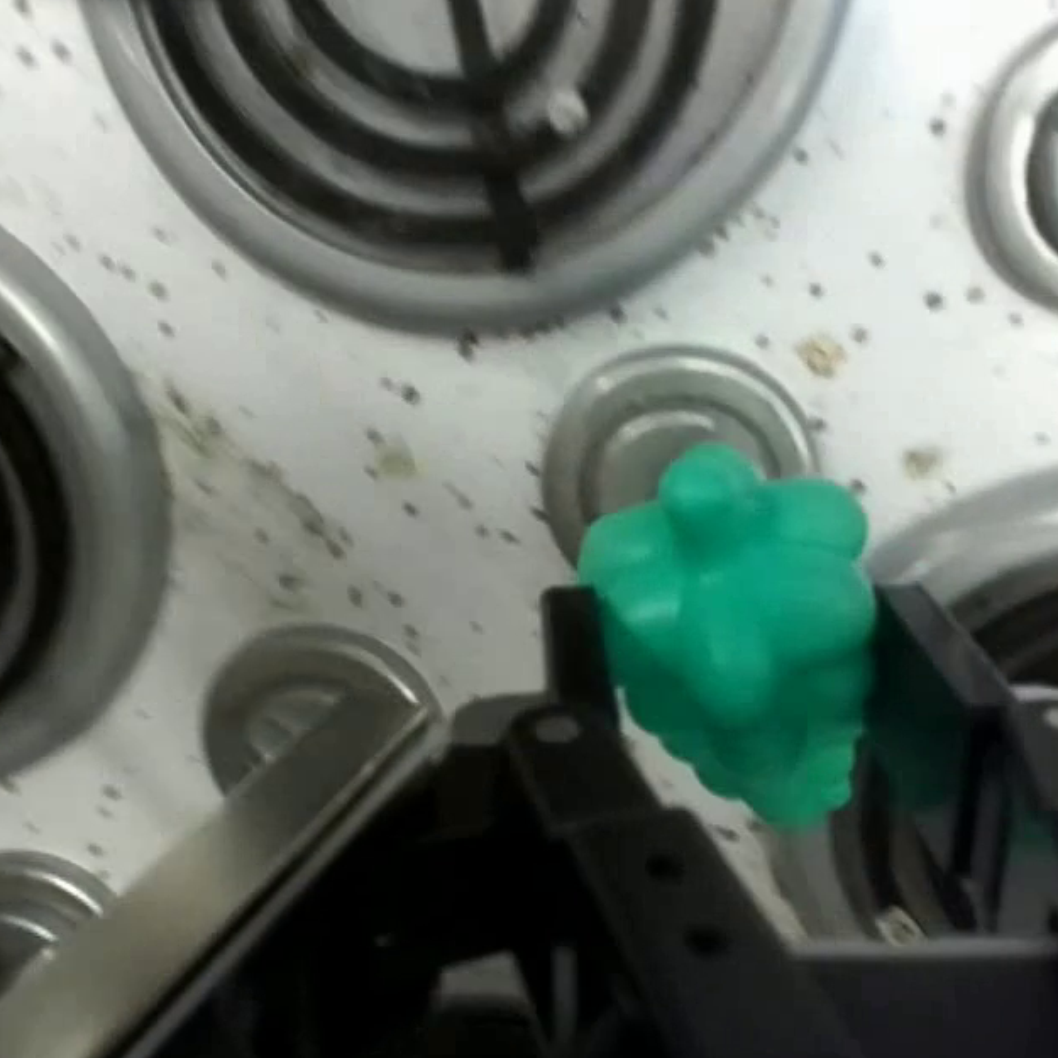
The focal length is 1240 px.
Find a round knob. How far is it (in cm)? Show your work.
Location: (661, 413)
Opposite edges: (543, 473), (785, 392)
Size in the image = sqrt((785 - 543)^2 + (473 - 392)^2) = 255 px
Physical size: about 4.8 cm
Distance = focal length * physical size / size in the image = 1240 * 4.8 / 255 = 23.3 cm
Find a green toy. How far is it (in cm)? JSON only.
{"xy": [728, 595], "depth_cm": 15.7}
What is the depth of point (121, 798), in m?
0.277
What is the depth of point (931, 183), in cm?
21.7
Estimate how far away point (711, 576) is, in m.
0.159
